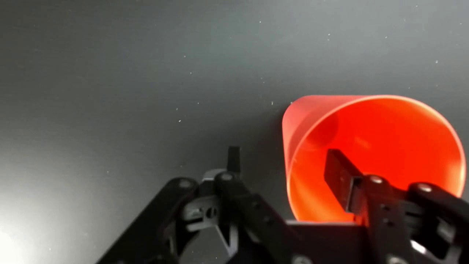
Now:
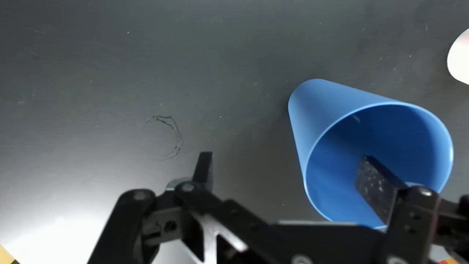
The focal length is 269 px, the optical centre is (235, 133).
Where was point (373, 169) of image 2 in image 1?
on the gripper
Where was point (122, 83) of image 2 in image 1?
out of view
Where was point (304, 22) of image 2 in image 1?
[134, 203]
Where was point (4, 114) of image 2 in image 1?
out of view
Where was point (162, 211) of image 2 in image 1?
on the gripper
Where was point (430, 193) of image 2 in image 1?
on the gripper
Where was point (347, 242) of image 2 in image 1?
on the gripper
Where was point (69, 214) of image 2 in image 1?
out of view
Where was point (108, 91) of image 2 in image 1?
out of view
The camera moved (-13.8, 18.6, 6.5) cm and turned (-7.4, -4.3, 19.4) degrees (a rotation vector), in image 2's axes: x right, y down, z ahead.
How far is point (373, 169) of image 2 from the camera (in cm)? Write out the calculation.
Same point in image 1: it moves with the camera, so can't triangulate
Estimated depth ≈ 14.2 cm
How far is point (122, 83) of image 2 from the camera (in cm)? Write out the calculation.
Same point in image 1: out of view, so can't triangulate
Estimated depth ≈ 30.2 cm
